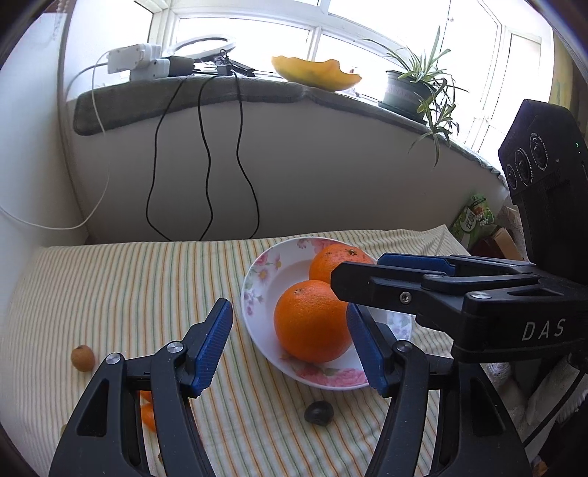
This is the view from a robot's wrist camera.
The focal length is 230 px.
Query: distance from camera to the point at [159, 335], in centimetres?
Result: 17.4 cm
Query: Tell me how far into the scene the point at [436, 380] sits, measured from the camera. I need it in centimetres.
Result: 5.3 cm
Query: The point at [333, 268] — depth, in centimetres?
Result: 20.3 cm
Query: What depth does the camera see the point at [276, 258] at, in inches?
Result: 9.5 in
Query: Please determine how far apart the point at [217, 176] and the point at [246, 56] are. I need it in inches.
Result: 34.2 in
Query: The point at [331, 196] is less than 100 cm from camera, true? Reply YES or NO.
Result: YES
